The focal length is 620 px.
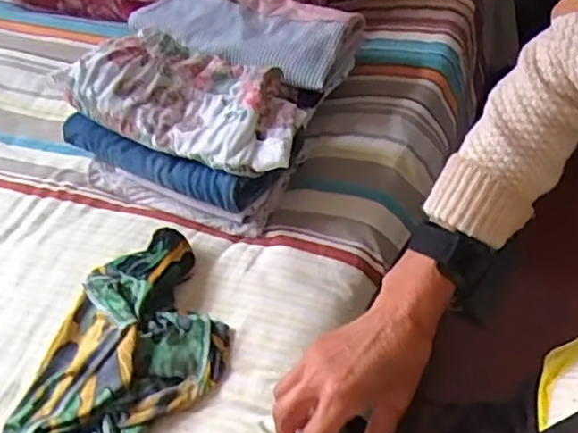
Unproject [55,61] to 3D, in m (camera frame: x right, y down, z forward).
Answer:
(-0.349, -0.233, 0.940)

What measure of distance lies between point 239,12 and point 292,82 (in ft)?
0.444

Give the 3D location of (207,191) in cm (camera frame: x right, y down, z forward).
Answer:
(-8.9, -2.8, 68.7)

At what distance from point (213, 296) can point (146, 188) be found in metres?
0.175

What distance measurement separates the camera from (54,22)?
992mm

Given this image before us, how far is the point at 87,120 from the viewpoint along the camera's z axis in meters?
0.726

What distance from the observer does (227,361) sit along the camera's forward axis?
60.0cm

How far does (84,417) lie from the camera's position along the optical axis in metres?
0.573

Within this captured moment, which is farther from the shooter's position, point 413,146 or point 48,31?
point 48,31

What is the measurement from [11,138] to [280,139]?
43.3 centimetres

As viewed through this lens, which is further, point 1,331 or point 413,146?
point 413,146

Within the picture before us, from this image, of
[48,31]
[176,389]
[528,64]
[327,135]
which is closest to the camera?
[528,64]

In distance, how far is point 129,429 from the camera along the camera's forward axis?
0.570 m

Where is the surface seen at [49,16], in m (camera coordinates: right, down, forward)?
(-0.382, -0.320, 1.004)

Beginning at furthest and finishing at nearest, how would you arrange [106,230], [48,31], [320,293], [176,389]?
[48,31] > [106,230] > [320,293] > [176,389]

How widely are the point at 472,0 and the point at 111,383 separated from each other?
75.0 centimetres

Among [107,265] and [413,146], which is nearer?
[107,265]

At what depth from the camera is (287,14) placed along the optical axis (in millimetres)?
823

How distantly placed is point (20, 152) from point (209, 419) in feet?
1.574

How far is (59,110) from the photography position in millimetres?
888

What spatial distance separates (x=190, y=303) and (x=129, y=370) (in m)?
0.097

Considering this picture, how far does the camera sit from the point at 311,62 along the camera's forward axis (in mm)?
757

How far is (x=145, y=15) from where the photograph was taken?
80.7 cm
